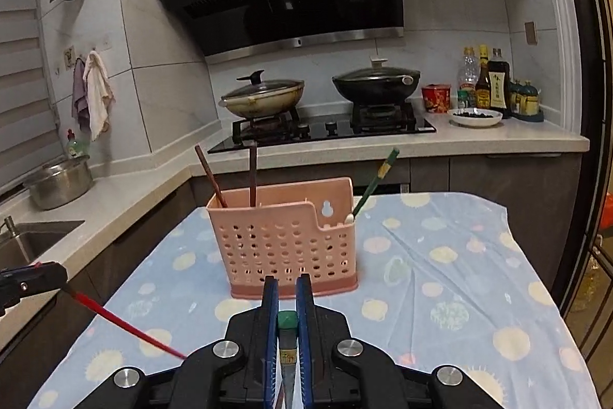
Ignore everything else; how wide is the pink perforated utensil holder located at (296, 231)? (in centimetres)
Best guess: 17.9 cm.
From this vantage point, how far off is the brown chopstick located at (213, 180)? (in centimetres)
Depth: 44.2 cm.
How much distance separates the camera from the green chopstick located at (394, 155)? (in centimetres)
Roughly 34.4 cm.
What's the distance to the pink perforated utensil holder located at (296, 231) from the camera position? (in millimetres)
I'd estimate 403 mm.
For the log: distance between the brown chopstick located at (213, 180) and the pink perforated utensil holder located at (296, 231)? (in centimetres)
Best guess: 14.0 cm.
